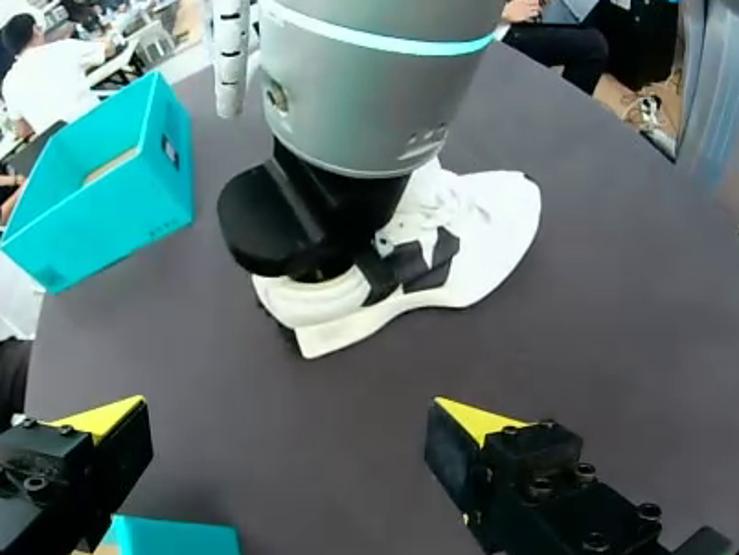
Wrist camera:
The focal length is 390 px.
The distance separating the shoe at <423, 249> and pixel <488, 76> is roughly 43.8 cm.
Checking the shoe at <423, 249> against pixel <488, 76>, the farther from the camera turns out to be pixel <488, 76>.
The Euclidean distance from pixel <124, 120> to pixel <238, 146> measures 31.6 cm.
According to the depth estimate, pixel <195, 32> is 219.1 cm from the camera.
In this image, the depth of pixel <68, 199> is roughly 39.3 cm.
